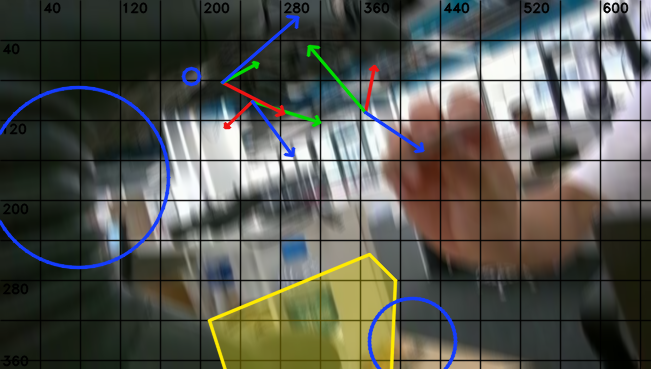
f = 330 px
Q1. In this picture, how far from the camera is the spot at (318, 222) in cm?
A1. 48.6

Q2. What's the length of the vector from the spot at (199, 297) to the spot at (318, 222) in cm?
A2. 63.3

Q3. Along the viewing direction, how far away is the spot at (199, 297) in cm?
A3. 93.7

